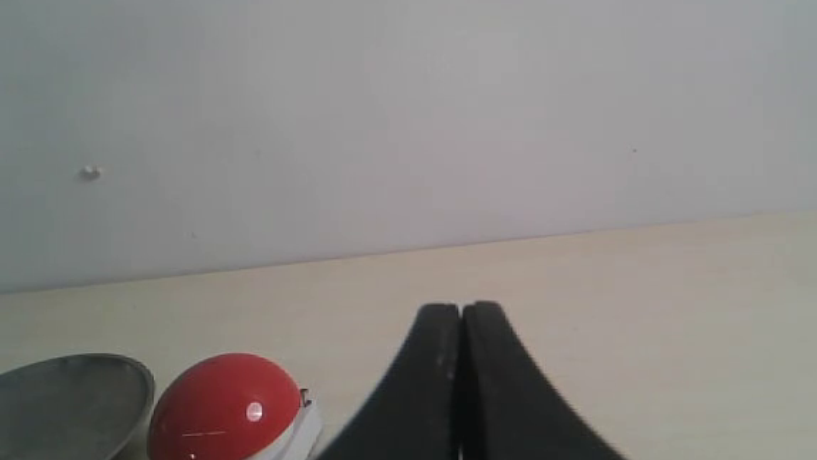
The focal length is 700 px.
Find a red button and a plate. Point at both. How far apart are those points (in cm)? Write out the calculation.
Red button: at (232, 403), depth: about 41.3 cm
Plate: at (71, 410), depth: about 52.4 cm
Difference across the image: about 15.9 cm
Depth difference = 52.4 - 41.3 = 11.1 cm
Distance = sqrt(difference across the image^2 + depth difference^2) = sqrt(15.9^2 + 11.1^2) = 19.4 cm
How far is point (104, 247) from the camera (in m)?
0.75
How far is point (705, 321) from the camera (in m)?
0.55
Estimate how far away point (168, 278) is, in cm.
75.8
